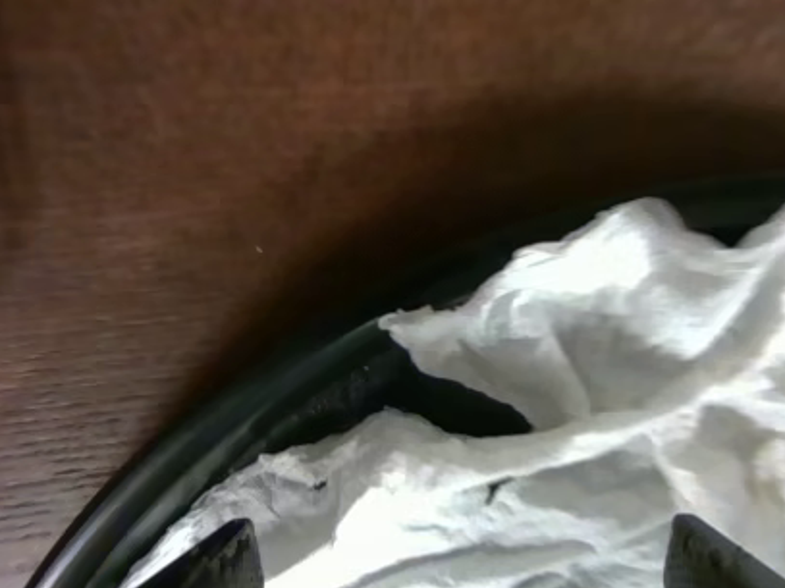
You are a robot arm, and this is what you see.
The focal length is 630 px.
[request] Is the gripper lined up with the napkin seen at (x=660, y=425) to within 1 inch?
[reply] no
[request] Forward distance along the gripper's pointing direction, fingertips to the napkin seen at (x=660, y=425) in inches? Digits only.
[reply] 1.2
